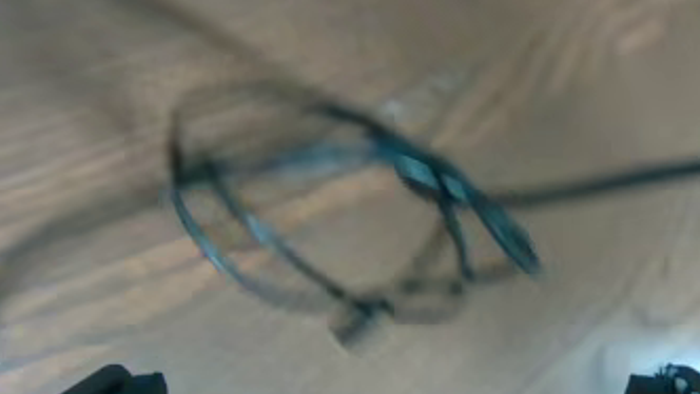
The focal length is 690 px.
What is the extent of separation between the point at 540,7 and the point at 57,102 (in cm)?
38.0

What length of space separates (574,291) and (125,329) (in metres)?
0.32

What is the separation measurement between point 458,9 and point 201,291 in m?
0.28

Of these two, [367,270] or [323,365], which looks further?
[367,270]

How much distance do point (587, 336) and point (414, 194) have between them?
6.98 inches

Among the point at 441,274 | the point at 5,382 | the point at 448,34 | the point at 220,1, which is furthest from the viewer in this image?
the point at 448,34

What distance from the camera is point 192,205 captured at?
0.36m

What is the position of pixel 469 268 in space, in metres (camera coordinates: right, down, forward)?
(0.079, 0.047, 0.449)

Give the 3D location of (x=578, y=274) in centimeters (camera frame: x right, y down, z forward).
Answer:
(17.1, 5.8, 50.3)

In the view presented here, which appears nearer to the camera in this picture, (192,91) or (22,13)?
(22,13)

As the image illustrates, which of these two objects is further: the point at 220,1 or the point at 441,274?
the point at 441,274

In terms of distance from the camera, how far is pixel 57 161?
33.1cm

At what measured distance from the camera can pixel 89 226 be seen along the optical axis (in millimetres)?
333

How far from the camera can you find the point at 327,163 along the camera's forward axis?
0.41 meters

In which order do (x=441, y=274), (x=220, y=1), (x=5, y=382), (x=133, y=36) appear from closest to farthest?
1. (x=5, y=382)
2. (x=133, y=36)
3. (x=220, y=1)
4. (x=441, y=274)

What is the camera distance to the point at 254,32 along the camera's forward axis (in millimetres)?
402

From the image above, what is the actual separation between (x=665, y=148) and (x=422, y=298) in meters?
0.31

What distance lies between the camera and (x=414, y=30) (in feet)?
1.54

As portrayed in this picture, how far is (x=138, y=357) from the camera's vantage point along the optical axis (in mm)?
332

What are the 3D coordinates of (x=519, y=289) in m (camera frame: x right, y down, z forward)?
(0.118, 0.064, 0.469)

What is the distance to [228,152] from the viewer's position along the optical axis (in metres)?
0.38

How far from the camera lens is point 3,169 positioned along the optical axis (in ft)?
1.05

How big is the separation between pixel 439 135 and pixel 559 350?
0.17 metres
